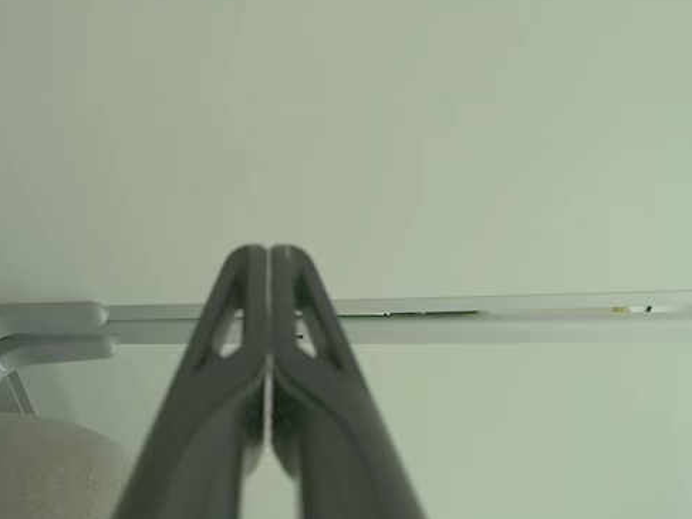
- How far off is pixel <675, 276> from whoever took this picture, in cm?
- 92.1 cm
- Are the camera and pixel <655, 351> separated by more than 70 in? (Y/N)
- N
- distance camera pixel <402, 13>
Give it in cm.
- 67.0 cm
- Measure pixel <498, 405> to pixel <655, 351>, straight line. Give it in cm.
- 22.2 cm
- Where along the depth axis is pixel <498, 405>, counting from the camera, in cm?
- 106.3 cm
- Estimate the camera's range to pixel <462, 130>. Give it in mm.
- 761 mm
